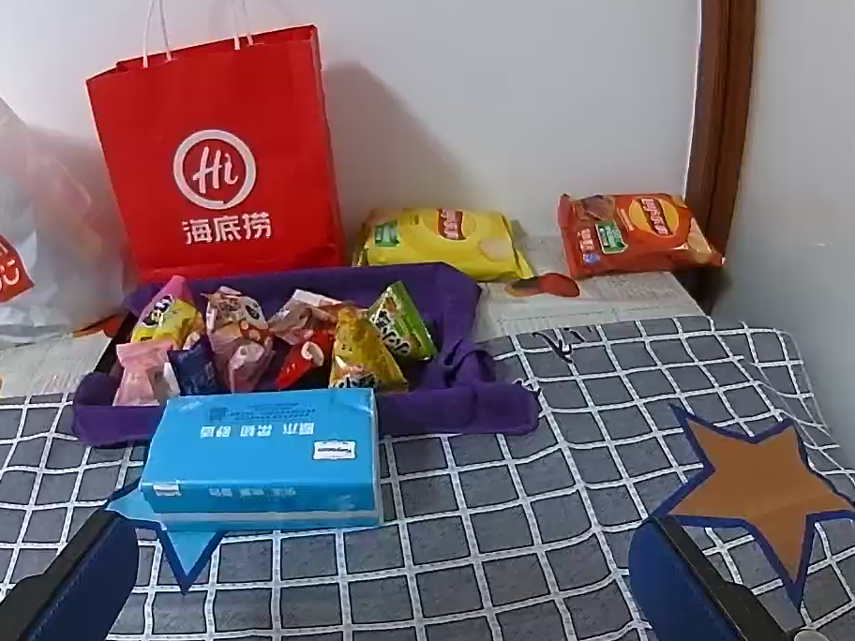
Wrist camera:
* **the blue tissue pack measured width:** 0.095 m
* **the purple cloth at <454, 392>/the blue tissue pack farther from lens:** the purple cloth
